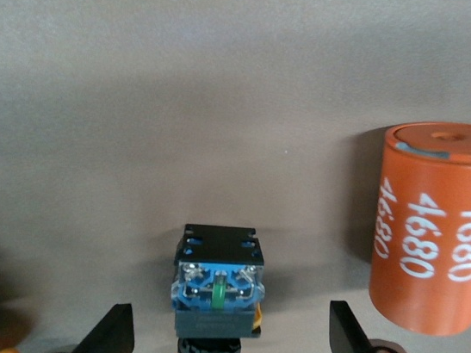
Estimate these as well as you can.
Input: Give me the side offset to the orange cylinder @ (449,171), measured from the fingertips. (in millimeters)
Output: It's 75 millimetres right.
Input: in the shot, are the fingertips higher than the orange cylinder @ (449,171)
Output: No.
